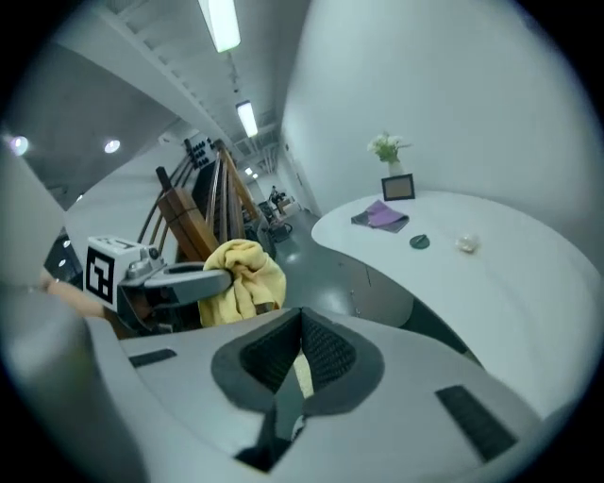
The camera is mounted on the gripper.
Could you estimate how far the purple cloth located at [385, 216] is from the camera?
Around 50 cm.
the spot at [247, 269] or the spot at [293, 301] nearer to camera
The spot at [247, 269] is nearer the lens.
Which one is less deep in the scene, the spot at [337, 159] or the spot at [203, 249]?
The spot at [203, 249] is closer to the camera.
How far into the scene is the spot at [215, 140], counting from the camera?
Estimated at 209 cm.
